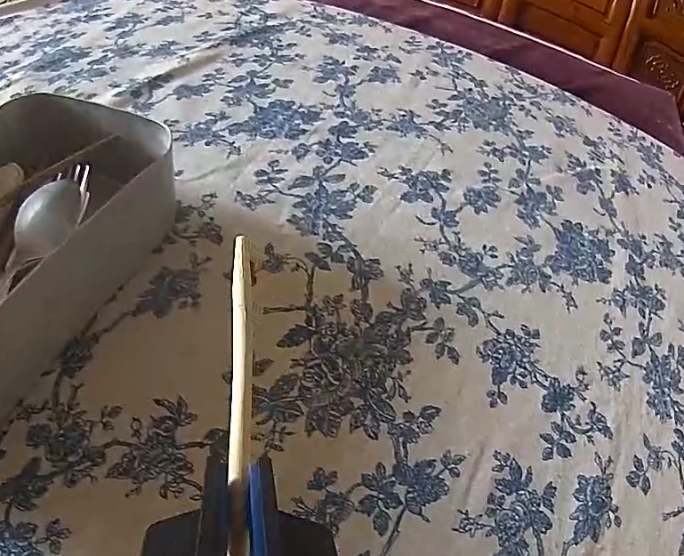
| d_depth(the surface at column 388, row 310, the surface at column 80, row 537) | 10.7 cm |
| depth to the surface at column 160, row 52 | 44.7 cm |
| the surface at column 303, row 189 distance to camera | 33.3 cm |
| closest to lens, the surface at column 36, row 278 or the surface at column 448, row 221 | The surface at column 36, row 278 |
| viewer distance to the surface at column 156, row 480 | 19.2 cm |
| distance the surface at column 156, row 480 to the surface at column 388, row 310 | 14.1 cm |
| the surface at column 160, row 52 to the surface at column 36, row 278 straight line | 33.5 cm |
